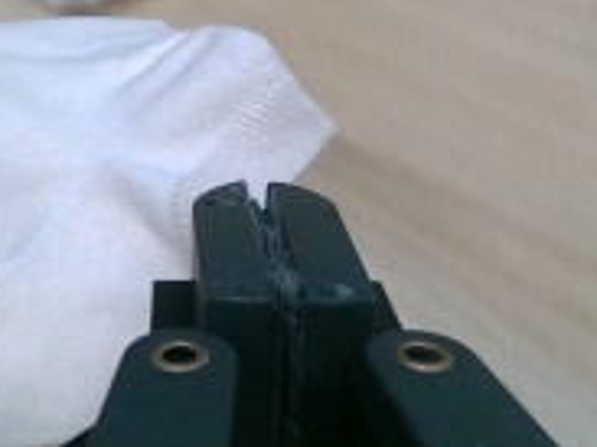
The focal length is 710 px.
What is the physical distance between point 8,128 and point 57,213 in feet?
0.075

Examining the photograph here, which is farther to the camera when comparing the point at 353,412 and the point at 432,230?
the point at 432,230

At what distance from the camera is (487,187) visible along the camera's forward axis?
20.9 cm

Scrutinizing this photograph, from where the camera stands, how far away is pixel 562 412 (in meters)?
0.171

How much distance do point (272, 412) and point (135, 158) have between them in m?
0.061

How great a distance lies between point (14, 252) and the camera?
11.7cm

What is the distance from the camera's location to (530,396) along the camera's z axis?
0.173m

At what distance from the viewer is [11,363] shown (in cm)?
11.4

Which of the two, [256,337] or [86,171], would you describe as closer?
[256,337]

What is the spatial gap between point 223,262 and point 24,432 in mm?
61

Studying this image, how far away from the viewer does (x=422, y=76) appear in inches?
9.30

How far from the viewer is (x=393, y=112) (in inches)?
8.97

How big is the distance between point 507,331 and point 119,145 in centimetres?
10.9

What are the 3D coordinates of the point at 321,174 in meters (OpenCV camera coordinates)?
(0.006, -0.015, 0.215)

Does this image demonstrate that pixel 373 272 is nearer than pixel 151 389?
No

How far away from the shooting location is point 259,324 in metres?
0.077

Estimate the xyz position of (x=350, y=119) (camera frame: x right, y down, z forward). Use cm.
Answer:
(1.6, -3.3, 22.7)

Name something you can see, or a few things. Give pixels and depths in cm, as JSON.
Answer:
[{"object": "cloth", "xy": [50, 190], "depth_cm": 12.1}]
